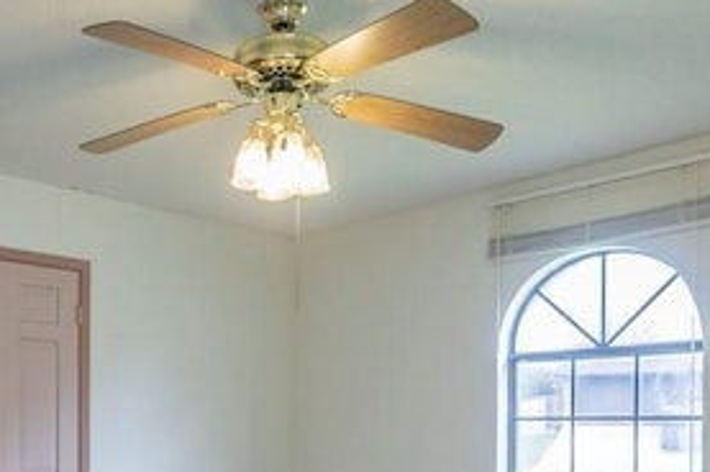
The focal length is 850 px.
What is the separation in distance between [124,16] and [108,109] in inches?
28.7

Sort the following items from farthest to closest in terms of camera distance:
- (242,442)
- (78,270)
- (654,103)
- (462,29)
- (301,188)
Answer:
(242,442) > (78,270) > (654,103) > (301,188) > (462,29)

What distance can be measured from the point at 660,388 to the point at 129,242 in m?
2.67

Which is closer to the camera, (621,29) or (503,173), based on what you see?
(621,29)

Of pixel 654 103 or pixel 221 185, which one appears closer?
pixel 654 103

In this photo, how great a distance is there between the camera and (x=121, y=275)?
4417 mm

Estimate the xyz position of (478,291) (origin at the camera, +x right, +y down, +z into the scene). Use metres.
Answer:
(0.61, 0.30, 4.50)

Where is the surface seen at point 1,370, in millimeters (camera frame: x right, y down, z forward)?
(-1668, 623, 3750)

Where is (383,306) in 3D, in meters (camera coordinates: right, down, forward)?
(0.15, 0.41, 4.90)

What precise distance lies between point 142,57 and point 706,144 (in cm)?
240

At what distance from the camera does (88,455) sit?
13.3 feet

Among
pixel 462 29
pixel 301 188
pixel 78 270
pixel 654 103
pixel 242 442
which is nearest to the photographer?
pixel 462 29

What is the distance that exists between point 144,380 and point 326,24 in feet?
8.36

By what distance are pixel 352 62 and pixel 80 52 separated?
0.96 m

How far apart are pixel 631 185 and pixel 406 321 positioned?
1.34 m

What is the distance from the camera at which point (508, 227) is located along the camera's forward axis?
4.43 m

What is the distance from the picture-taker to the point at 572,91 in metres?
3.27

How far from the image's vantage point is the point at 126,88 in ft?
9.63

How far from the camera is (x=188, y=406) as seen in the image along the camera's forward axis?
15.3 feet

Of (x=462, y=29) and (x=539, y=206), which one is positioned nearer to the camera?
(x=462, y=29)

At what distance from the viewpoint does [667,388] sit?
3930 millimetres

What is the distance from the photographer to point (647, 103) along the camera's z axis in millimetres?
3456

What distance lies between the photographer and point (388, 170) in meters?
4.12
